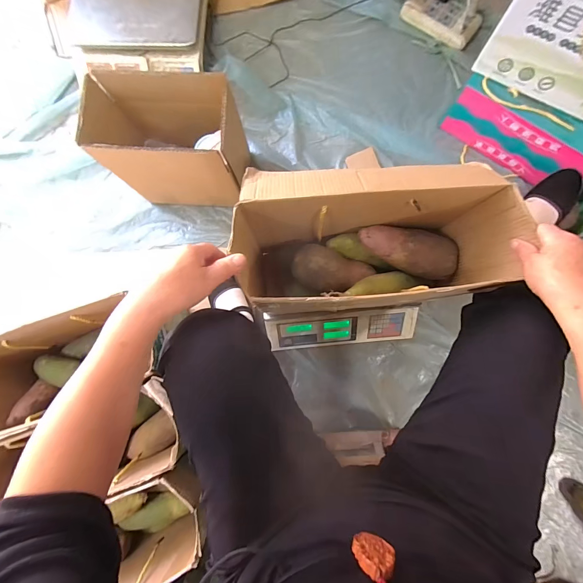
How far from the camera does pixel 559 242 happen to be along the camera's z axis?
0.363 meters

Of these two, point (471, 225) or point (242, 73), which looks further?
point (242, 73)

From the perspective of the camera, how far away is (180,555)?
0.525m

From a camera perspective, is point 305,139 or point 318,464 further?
point 305,139

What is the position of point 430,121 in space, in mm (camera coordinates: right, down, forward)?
(355, -433, 797)

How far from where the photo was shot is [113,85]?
0.608 m

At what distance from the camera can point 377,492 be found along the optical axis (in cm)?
39.4

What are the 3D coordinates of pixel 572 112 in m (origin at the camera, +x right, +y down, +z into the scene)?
(0.578, -0.367, 0.641)

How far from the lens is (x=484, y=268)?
1.619 feet

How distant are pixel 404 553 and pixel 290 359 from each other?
1.524 ft

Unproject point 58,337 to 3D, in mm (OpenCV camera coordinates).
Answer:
(-464, 92, 622)

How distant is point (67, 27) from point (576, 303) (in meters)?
1.250

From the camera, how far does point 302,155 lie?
0.809 meters

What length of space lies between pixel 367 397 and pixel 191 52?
0.944 metres

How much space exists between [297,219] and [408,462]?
37.4 cm

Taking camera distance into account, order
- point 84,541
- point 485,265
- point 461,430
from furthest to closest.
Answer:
point 485,265, point 461,430, point 84,541

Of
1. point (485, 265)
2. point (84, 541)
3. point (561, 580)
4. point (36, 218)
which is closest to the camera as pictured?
point (84, 541)

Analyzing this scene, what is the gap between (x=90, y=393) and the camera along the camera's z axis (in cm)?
25.7

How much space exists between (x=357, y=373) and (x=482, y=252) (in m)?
0.388

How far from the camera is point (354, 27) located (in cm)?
87.0

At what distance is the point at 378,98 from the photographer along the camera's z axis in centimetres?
84.7

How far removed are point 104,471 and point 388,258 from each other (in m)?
0.477
